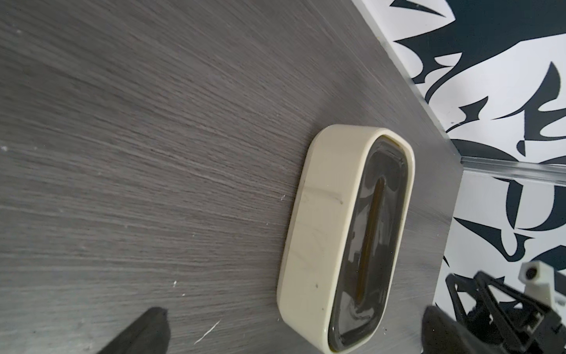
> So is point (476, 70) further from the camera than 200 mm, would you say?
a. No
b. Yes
b
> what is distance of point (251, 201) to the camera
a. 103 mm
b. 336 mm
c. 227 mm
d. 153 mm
c
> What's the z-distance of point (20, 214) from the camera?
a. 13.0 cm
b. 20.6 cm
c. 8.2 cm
a
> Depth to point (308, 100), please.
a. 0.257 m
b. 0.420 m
a
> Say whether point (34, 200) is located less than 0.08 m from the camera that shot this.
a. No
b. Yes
a
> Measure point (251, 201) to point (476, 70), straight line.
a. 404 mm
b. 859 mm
a
